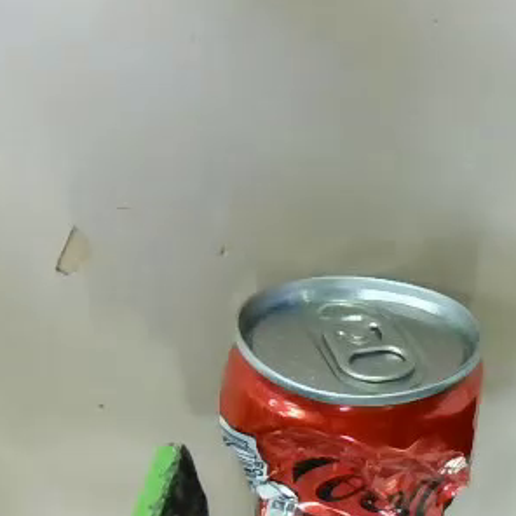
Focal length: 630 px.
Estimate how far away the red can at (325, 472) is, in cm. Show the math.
Real size ≈ 4.6 cm
Opposite edges: (246, 478), (469, 462)
Size in the image = √((469 − 246)² + (478 − 462)²) = 224 px
Distance from the camera = focal length × real size / size in the image = 630 × 4.6 / 224 = 12.9 cm
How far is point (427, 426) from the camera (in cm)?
11.3
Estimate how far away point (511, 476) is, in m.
0.177
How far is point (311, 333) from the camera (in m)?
0.123
